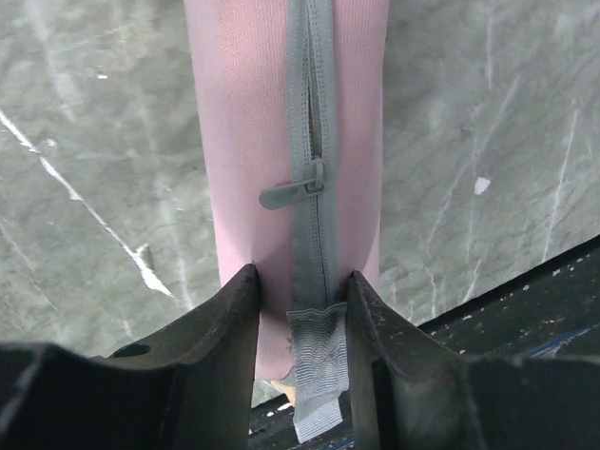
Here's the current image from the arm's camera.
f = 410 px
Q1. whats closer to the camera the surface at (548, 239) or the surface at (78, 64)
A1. The surface at (78, 64).

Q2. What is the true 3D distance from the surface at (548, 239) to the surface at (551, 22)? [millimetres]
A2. About 120 millimetres.

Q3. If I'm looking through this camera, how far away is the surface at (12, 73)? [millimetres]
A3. About 164 millimetres.

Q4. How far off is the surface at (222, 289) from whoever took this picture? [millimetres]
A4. About 119 millimetres.

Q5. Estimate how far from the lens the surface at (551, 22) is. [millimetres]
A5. About 177 millimetres.

